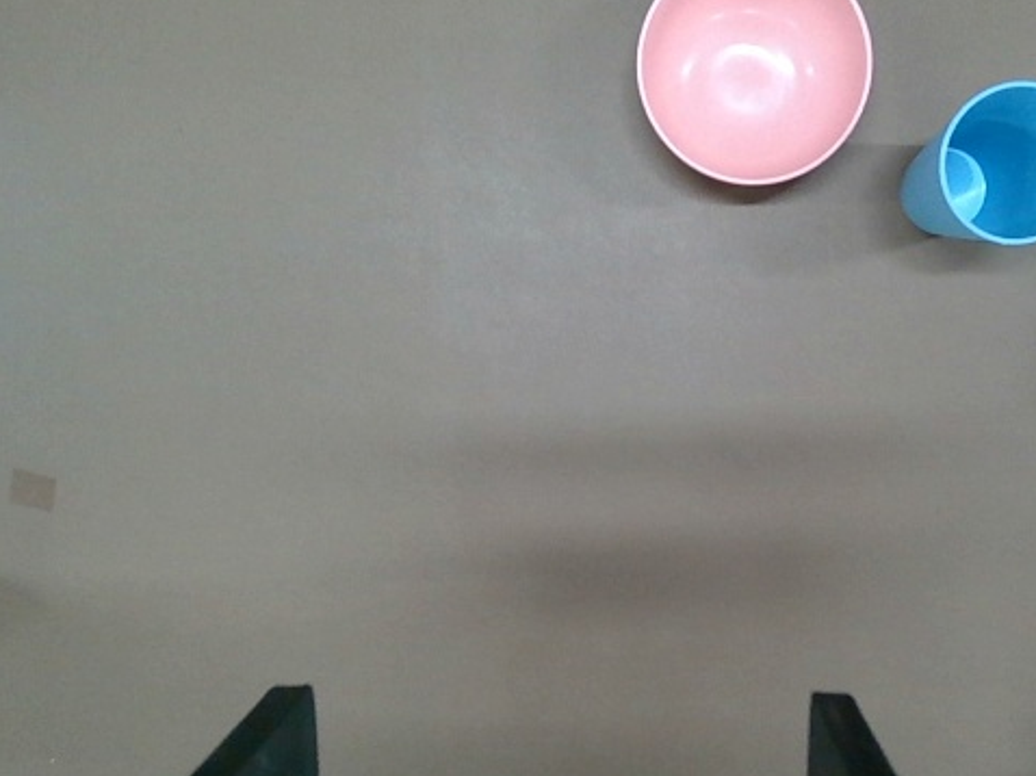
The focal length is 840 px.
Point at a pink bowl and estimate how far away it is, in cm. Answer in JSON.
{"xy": [753, 37], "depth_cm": 51.3}
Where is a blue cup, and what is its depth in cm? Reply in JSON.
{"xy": [1006, 174], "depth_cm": 51.0}
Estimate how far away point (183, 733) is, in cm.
58.2
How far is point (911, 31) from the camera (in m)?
0.529
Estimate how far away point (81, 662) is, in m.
0.576
